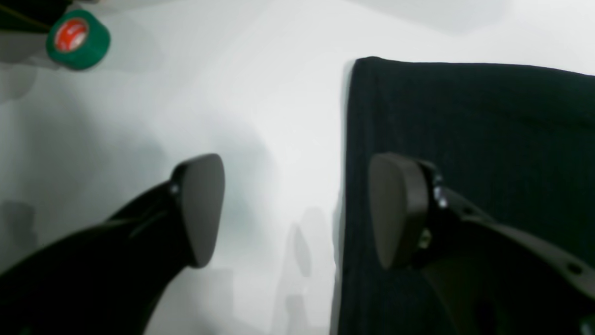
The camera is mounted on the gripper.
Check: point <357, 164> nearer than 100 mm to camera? No
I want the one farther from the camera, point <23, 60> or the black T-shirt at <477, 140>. Point <23, 60>
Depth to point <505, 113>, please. 19.0 cm
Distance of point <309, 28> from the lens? 24.0 cm
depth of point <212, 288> 20.8 cm
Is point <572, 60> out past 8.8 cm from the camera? Yes
